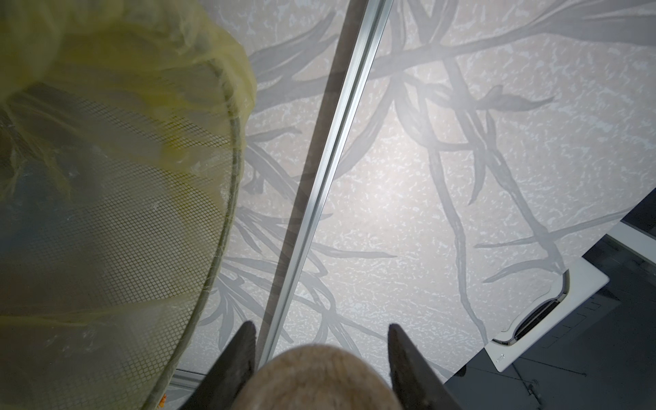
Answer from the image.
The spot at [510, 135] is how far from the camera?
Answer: Depth: 0.374 metres.
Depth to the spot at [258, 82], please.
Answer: Maybe 0.356 metres.
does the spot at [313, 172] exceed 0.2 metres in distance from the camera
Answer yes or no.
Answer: Yes
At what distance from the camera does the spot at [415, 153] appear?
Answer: Roughly 0.395 metres from the viewpoint.
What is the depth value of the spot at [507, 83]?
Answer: Approximately 0.340 metres.
